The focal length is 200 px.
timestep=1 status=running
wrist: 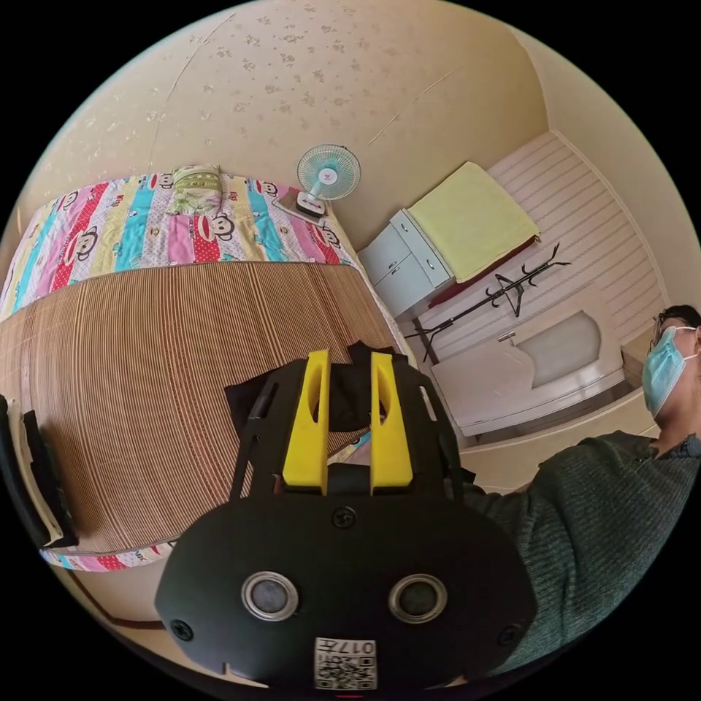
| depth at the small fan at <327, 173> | 44.8in |
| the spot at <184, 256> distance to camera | 27.4in |
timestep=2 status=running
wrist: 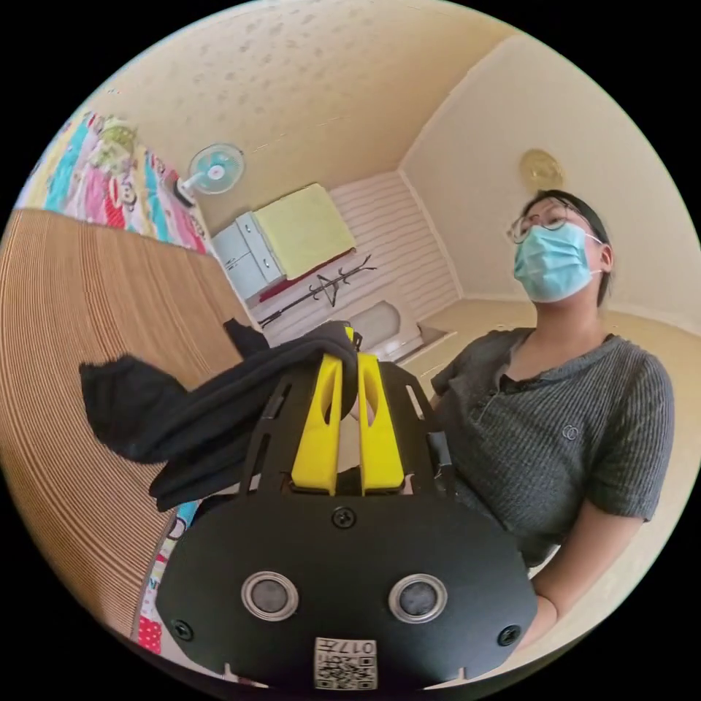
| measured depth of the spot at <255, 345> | 51.0in |
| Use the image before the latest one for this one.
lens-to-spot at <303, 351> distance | 35.0in |
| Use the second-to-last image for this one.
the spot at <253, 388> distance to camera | 27.0in |
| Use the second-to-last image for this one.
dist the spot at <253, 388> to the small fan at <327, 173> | 60.4in |
